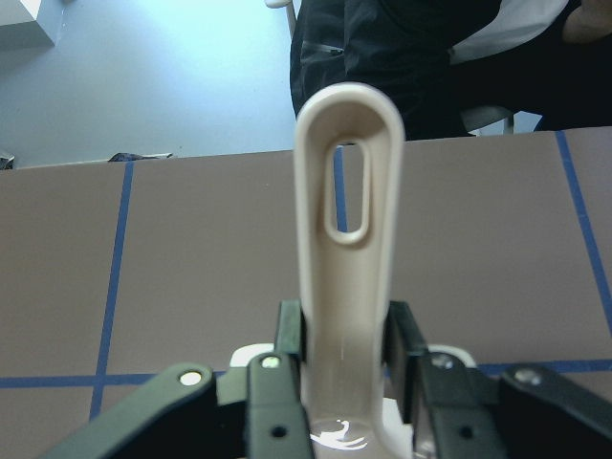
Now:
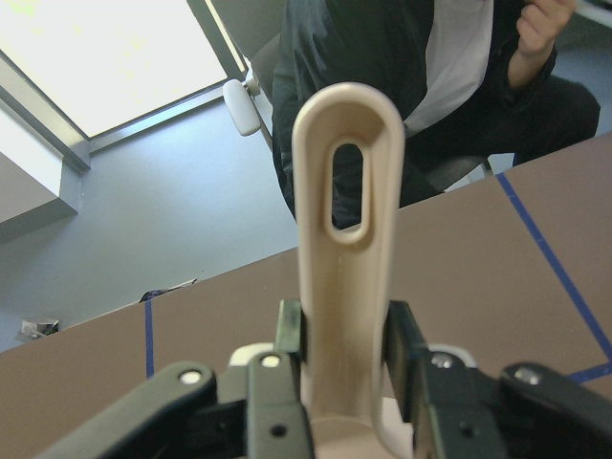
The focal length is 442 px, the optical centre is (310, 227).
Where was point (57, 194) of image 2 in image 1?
[35, 17]
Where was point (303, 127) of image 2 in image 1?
moved
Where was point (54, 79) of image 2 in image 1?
out of view
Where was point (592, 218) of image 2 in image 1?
out of view
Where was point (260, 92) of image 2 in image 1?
out of view
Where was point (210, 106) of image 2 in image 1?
out of view
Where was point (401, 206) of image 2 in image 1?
[421, 137]
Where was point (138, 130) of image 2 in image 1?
out of view
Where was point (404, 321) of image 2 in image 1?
on the gripper
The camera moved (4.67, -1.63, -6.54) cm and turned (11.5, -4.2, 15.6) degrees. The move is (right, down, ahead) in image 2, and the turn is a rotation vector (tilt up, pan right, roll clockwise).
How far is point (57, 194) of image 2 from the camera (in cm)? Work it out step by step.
Match in image 1: (35, 17)
Lens distortion: small
With the camera's turn undone = (35, 17) rotated by (-11.5, 4.2, -15.6) degrees = (61, 191)
Parallax in x = 61 - 57 = 4 px, too small to triangulate
Estimated depth: about 195.6 cm
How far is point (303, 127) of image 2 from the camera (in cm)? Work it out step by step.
Match in image 1: it moved, so can't triangulate
Estimated depth: about 12.1 cm
